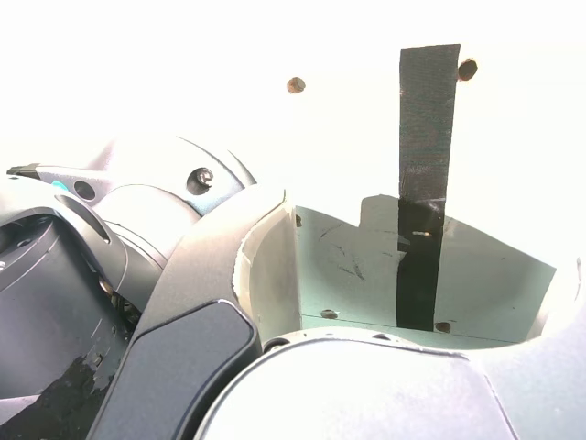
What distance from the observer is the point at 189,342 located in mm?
66

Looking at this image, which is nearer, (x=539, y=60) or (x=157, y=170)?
(x=539, y=60)

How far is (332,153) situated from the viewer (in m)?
0.16

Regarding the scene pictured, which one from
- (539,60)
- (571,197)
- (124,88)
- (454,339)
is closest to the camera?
(539,60)

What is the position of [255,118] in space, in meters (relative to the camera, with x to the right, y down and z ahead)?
(-0.016, -0.046, 0.162)

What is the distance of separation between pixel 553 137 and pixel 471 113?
3.1 cm

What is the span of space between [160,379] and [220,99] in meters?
0.13

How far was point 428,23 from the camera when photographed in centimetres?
12.4

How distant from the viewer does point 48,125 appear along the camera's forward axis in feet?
0.65

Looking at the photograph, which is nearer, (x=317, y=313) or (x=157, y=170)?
(x=157, y=170)

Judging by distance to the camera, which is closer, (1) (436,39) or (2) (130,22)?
(1) (436,39)

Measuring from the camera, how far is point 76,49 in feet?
0.55

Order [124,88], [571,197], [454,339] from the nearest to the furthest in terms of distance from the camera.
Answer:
[571,197], [124,88], [454,339]

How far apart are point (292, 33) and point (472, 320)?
17.0 cm

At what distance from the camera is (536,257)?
16.2 centimetres

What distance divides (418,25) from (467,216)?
0.274 feet

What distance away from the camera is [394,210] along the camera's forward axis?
0.555ft

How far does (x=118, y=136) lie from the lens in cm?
18.5

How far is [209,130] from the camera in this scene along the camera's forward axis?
0.565 feet

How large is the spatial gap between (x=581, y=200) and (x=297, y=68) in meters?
0.13

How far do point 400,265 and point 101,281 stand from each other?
13.8 centimetres

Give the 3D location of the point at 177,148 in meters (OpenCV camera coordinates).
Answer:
(-0.055, -0.035, 0.172)

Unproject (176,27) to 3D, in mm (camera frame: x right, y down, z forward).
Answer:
(-48, -81, 149)
